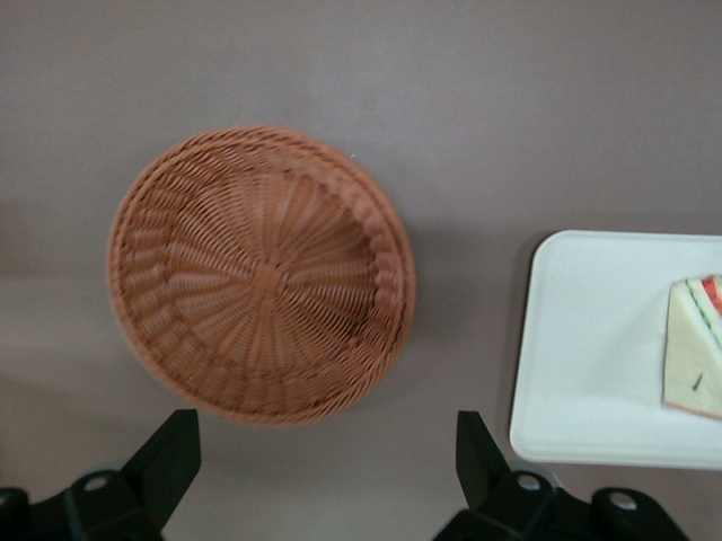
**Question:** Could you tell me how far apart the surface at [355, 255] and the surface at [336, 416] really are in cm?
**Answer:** Approximately 19.7 centimeters

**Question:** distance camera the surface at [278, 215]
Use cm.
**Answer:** Approximately 43.5 centimeters

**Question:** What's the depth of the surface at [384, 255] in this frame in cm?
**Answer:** Approximately 41.5 centimeters

